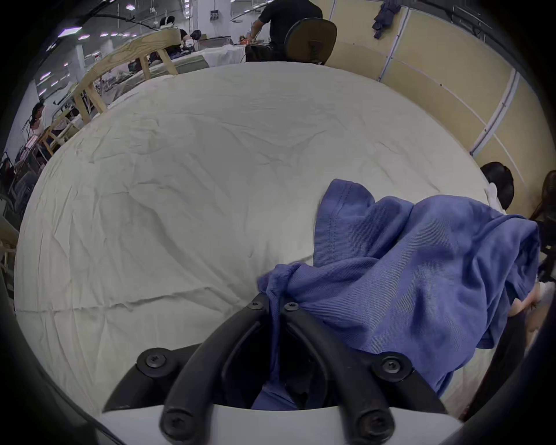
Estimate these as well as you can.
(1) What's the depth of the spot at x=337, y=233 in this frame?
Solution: Roughly 5.8 inches
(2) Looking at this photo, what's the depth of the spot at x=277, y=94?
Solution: Roughly 9.1 inches
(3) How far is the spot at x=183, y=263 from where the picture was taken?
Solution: Roughly 3.7 inches
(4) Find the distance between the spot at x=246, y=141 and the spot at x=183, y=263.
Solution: Roughly 5.1 inches
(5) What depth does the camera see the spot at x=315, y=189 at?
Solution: Roughly 5.2 inches
